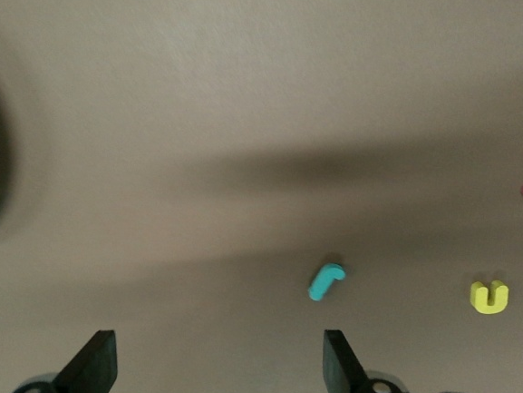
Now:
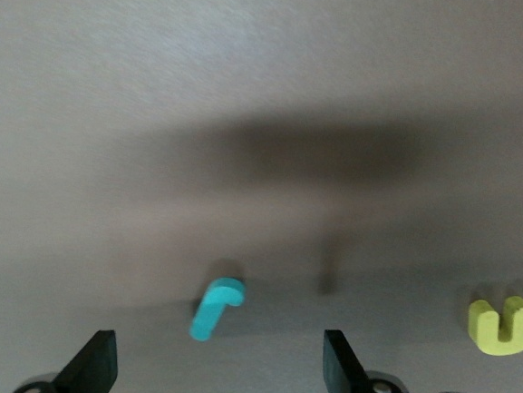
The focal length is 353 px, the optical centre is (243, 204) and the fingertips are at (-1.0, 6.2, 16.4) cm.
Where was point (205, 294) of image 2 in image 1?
[319, 271]
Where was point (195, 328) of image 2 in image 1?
[313, 292]
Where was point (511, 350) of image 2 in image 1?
[495, 310]
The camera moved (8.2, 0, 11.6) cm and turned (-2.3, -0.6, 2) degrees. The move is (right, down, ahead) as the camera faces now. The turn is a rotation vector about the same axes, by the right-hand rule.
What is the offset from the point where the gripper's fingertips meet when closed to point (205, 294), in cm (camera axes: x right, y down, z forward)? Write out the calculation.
In image 1: (319, 271)
Lens distortion: small
Corrected for the turn = (319, 271) rotated by (2.3, 0.6, -2) degrees = (324, 254)
Shift in x = 324 - 205 = 119 px
Pixels from centre = 324 - 243 = 81 px
Depth = (focal length × move right - pixels from centre × move ahead) / shift = (353 × 8.2 - 81 × 11.6) / 119 = (2894.6 - 939.6) / 119 = 1955 / 119 = 16.4 cm
Right of the camera = (x - centre x) × depth / focal length = (205 - 243) × 16.4 / 353 = -1.8 cm
Down from the camera = (y - centre y) × depth / focal length = (294 - 204) × 16.4 / 353 = 4.2 cm
Offset = (right, down, depth) - fingertips = (-1.8, 4.2, 16.4) - (-1.0, 6.2, 16.4) = (-0.8, -2.0, 0.0) cm
Would closing now pinch that exact spot? no
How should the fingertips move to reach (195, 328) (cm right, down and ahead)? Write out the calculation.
In image 1: (313, 292)
Lens distortion: small
Corrected for the turn = (313, 292) rotated by (2.3, 0.6, -2) degrees = (319, 275)
Shift in x = 319 - 195 = 124 px
Pixels from centre = 319 - 243 = 76 px
Depth = (focal length × move right - pixels from centre × move ahead) / shift = (353 × 8.2 - 76 × 11.6) / 124 = (2894.6 - 881.6) / 124 = 2013 / 124 = 16.2 cm
Right of the camera = (x - centre x) × depth / focal length = (195 - 243) × 16.2 / 353 = -2.2 cm
Down from the camera = (y - centre y) × depth / focal length = (328 - 204) × 16.2 / 353 = 5.7 cm
Offset = (right, down, depth) - fingertips = (-2.2, 5.7, 16.2) - (-1.0, 6.2, 16.4) = (-1.2, -0.5, -0.2) cm
Would closing now pinch that exact spot? yes
